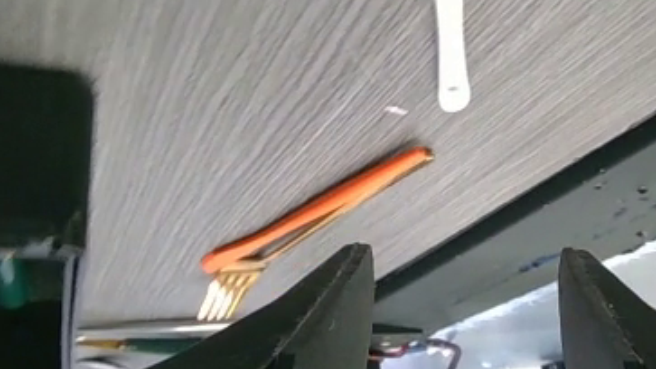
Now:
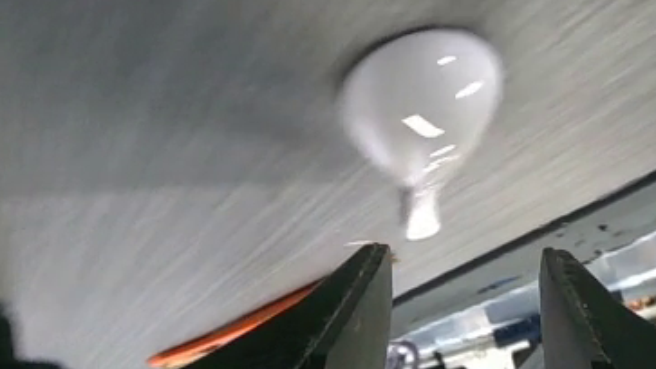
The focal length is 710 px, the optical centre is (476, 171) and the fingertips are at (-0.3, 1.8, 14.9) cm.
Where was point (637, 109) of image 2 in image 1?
out of view
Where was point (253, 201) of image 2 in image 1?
out of view
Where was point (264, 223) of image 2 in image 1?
[312, 31]
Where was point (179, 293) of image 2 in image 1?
[233, 139]
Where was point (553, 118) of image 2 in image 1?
out of view
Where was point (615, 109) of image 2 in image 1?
out of view
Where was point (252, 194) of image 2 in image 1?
out of view
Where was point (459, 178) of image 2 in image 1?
[485, 24]
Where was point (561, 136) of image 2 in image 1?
out of view
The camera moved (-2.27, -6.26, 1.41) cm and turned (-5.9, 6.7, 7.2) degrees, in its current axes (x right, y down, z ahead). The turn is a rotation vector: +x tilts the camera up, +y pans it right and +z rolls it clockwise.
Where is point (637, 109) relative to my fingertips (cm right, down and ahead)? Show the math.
Same point in image 1: out of view, so can't triangulate
Depth ≈ 16.9 cm
Right of the camera = (x - centre x) × depth / focal length = (637 - 476) × 16.9 / 710 = 3.8 cm
Down from the camera = (y - centre y) × depth / focal length = (109 - 171) × 16.9 / 710 = -1.5 cm
From the fingertips = (right, down, depth) - fingertips = (3.8, -1.5, 16.9) - (-0.3, 1.8, 14.9) = (4.1, -3.3, 2.0) cm
Between the fingers? no
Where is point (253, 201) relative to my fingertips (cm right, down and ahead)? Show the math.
Same point in image 1: out of view, so can't triangulate
Depth ≈ 15.2 cm
Right of the camera = (x - centre x) × depth / focal length = (253 - 476) × 15.2 / 710 = -4.8 cm
Down from the camera = (y - centre y) × depth / focal length = (201 - 171) × 15.2 / 710 = 0.6 cm
From the fingertips = (right, down, depth) - fingertips = (-4.8, 0.6, 15.2) - (-0.3, 1.8, 14.9) = (-4.5, -1.2, 0.3) cm
Between the fingers? maybe
